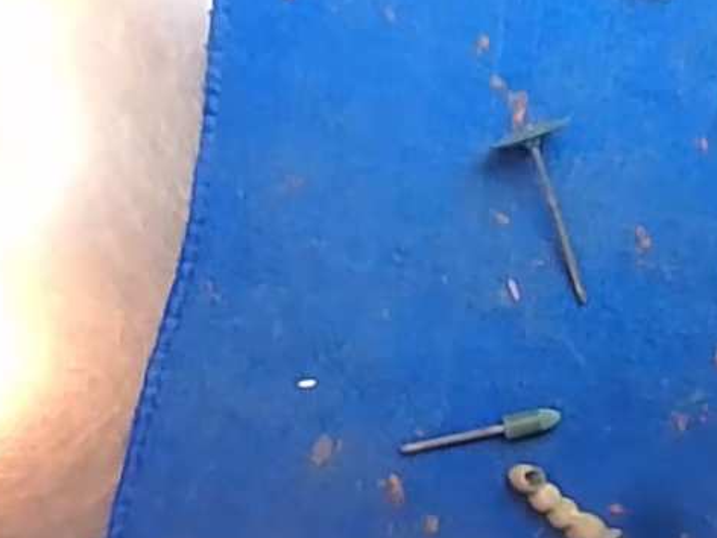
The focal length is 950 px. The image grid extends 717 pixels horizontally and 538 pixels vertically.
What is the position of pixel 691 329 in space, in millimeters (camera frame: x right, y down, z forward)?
(89, 16, 243)

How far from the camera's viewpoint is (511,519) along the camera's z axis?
9.47 inches

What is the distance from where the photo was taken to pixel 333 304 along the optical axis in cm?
24.7

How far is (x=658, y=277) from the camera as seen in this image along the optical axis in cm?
24.5

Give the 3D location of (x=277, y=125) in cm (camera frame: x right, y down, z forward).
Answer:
(-1.9, -3.6, 25.3)

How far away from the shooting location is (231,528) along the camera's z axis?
0.801ft

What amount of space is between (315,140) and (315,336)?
1.96 inches

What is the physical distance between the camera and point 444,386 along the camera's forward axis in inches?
9.61

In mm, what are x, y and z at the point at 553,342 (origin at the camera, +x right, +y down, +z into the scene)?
(51, 19, 245)

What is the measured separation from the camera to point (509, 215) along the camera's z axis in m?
0.250

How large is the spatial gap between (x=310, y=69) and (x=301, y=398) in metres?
0.084

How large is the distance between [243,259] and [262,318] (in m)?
0.016

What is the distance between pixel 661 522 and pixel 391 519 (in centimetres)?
7.2

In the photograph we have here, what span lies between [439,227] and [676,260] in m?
0.064

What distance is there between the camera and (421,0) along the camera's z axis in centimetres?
25.6

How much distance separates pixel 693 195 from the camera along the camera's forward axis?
247mm

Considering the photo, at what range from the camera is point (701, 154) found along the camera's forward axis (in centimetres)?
24.9
